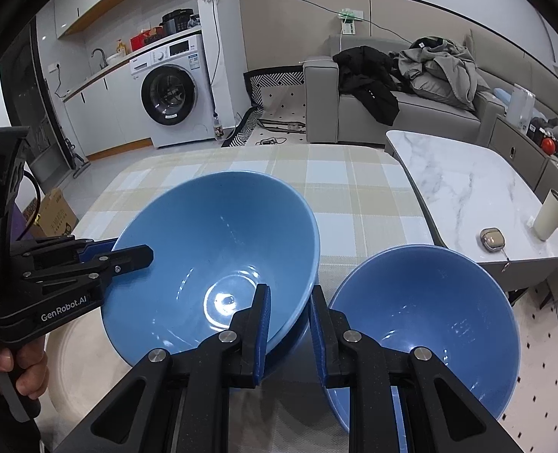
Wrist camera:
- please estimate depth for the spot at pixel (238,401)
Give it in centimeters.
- About 19.0 cm from the camera.
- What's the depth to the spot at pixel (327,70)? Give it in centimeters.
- 113.0 cm or so.
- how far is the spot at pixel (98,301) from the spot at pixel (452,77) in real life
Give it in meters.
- Approximately 1.968 m.
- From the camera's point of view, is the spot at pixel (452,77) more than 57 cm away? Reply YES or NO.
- YES
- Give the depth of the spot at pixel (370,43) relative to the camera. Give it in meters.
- Estimated at 1.437 m.
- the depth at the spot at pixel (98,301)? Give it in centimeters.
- Roughly 12.7 cm.
